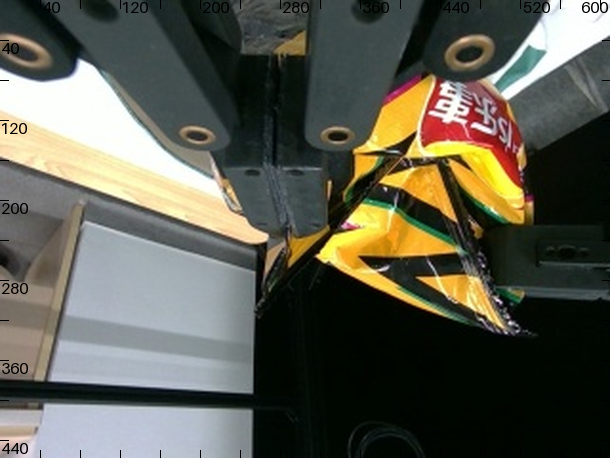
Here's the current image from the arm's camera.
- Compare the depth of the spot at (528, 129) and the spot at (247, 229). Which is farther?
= spot at (528, 129)
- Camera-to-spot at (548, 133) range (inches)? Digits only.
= 52.8
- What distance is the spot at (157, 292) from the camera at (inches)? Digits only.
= 59.4
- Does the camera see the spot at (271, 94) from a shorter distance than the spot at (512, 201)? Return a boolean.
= True
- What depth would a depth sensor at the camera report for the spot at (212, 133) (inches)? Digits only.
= 2.8
